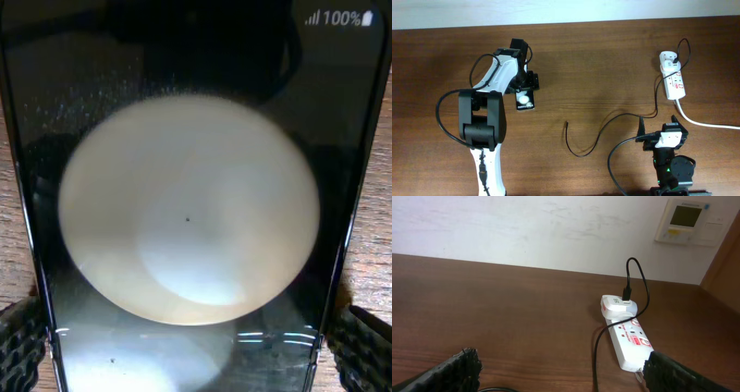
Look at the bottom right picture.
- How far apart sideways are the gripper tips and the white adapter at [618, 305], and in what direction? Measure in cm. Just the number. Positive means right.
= 10.6
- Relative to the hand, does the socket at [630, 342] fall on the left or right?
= right
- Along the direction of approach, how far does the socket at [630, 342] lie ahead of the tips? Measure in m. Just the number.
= 0.175
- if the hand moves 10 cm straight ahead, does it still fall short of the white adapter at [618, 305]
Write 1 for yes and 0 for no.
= 1
